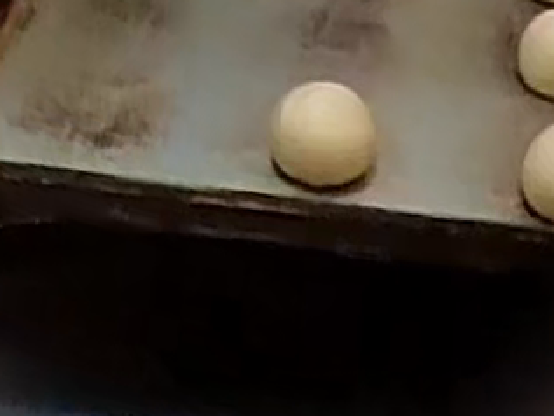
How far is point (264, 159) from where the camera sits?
0.659 metres

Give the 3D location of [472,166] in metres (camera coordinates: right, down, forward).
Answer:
(0.100, -0.021, 0.647)

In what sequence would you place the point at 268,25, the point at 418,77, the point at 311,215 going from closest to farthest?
the point at 311,215
the point at 418,77
the point at 268,25

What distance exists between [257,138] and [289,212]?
0.111 meters

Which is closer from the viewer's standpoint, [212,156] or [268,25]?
[212,156]

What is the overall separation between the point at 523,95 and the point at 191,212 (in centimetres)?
22.3

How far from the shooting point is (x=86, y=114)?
0.673m

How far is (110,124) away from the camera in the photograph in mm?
676

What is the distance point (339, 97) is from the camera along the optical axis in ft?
2.129

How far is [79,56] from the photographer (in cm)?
72.7

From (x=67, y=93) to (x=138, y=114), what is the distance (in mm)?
43

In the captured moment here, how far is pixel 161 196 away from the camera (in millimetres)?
573

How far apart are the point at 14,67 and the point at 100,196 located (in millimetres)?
160

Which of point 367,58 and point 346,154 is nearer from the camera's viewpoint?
point 346,154

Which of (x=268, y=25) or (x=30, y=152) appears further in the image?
(x=268, y=25)

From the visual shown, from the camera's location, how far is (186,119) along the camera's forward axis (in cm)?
68.1

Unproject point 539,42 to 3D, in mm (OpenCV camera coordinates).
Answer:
(146, -92, 699)

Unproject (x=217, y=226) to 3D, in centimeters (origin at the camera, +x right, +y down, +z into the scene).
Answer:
(-2.7, 0.8, 58.7)

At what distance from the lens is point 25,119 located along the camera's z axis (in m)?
0.671

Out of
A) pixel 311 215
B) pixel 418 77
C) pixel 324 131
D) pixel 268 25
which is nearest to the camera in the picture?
pixel 311 215

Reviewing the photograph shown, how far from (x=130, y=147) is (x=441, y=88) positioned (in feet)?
0.578

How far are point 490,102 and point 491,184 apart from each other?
0.210 ft

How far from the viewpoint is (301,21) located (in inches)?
31.38
